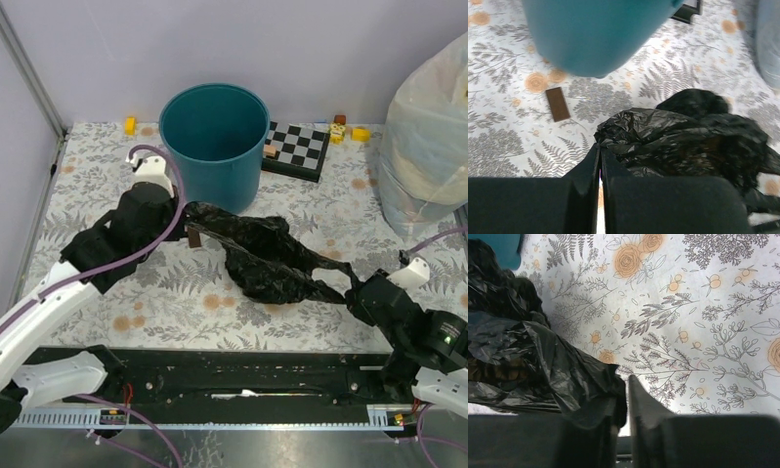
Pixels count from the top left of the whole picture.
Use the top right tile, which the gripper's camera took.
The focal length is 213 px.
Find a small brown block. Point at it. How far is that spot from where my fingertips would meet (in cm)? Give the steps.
Where the fingertips would meet: at (601, 144), depth ≈ 14.9 cm
Small brown block: at (556, 103), depth ≈ 38.4 cm
Ahead = object depth − fingertip depth = 38.4 − 14.9 = 23.5 cm
Right of the fingertips ≈ -8.4 cm
Down from the fingertips ≈ -4.6 cm
Total distance = √(ahead² + right² + down²) = √(23.5² + (-8.4)² + (-4.6)²) = 25.4 cm
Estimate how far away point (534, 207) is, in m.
0.031
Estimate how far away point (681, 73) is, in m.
0.478
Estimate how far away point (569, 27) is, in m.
0.235
